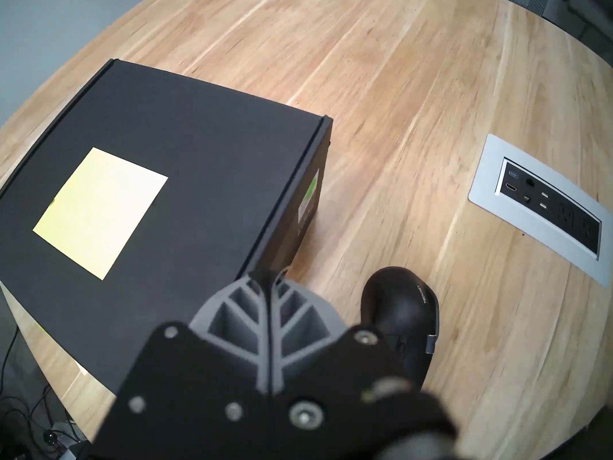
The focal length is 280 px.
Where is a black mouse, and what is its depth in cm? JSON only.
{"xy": [398, 302], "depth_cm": 23.9}
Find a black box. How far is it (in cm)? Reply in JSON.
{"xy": [241, 159], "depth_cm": 18.4}
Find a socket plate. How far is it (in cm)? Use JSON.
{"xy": [485, 194], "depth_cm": 31.0}
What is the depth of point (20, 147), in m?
0.439
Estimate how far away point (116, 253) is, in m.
0.163
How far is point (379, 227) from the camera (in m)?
0.309
